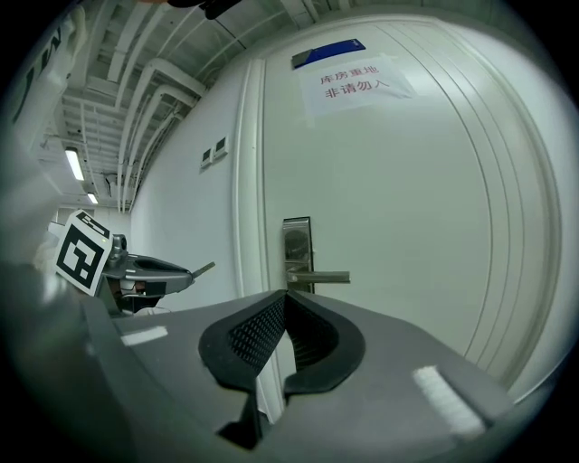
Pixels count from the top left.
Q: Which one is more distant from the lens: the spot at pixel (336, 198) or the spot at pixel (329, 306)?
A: The spot at pixel (336, 198).
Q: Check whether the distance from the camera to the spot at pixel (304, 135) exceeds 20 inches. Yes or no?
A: No.
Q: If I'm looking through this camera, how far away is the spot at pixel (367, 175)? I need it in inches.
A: 9.9 inches.
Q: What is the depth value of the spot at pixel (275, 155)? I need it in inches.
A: 13.9 inches.
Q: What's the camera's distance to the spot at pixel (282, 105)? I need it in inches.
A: 13.7 inches.
